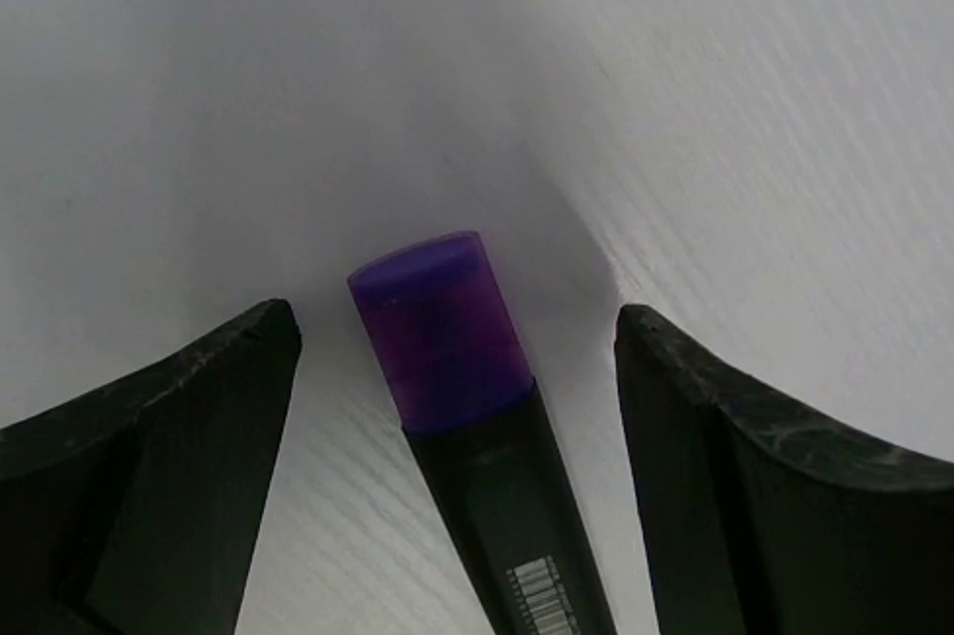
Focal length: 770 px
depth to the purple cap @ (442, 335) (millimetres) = 136
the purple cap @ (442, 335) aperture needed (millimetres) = 25
